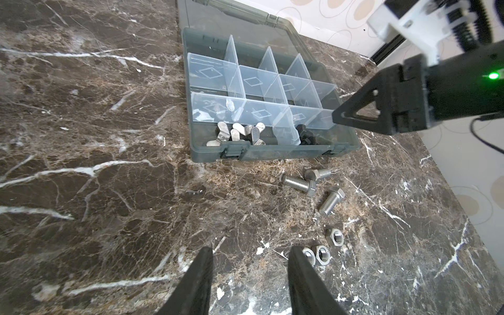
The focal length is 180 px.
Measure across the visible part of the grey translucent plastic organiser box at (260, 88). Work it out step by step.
Actual size ≈ 13.6 cm
Edges: (251, 124), (271, 50)
Size in the image = √((271 - 251)² + (124 - 50)²) = 77 px
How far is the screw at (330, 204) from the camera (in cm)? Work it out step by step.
Actual size ≈ 5.1 cm
Edges: (323, 214), (341, 189)
Size in the image = √((341 - 323)² + (214 - 189)²) = 31 px
Depth = focal length · actual size / size in the image = 180 · 5.1 / 31 = 29.6 cm
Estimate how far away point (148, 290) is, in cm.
17.3
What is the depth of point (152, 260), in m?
0.183
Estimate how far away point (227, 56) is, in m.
0.306
